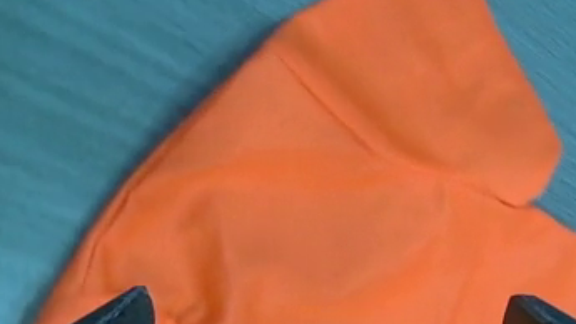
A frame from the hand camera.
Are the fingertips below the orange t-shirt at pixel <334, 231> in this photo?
yes
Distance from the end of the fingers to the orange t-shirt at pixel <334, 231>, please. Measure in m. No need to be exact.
0.18 metres
